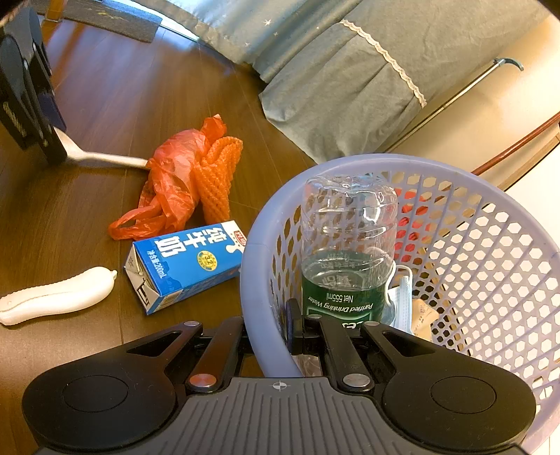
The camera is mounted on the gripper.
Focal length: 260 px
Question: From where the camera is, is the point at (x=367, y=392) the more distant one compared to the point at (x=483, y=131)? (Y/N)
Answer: N

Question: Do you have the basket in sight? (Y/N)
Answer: Y

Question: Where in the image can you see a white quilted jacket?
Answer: Not in view

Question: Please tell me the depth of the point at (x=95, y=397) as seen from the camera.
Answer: Roughly 36 mm

